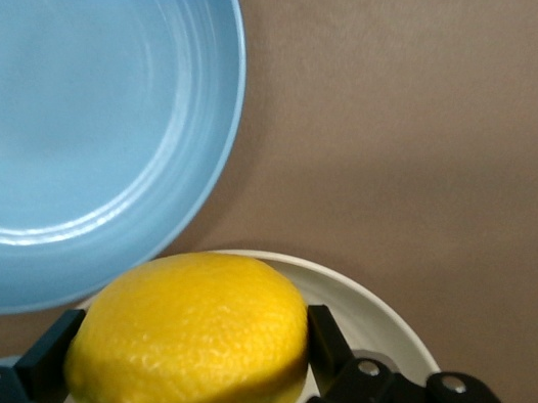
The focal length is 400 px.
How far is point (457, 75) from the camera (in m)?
0.178
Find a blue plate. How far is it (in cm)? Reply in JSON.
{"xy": [124, 146], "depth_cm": 17.5}
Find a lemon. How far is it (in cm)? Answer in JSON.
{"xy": [194, 331], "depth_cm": 11.2}
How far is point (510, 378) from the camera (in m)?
0.196
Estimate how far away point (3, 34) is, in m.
0.169
